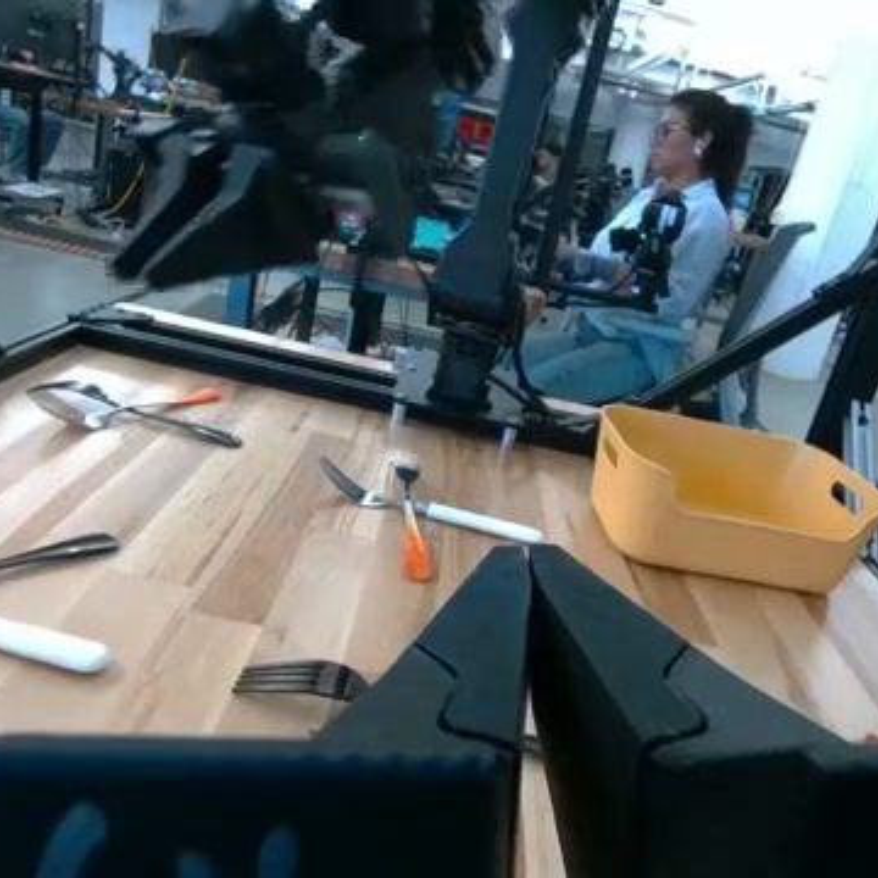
- From the wrist camera, does the white handle near (30, 642) show up left or right of the gripper?
= left
- How far forward along the tool axis does the white handle near (30, 642) sit relative to the gripper's fingertips? Answer in cm. Number only.
= 20.0
- quick one: wrist camera frame, up or down for the fingers to point at the white handle near (30, 642)
= down
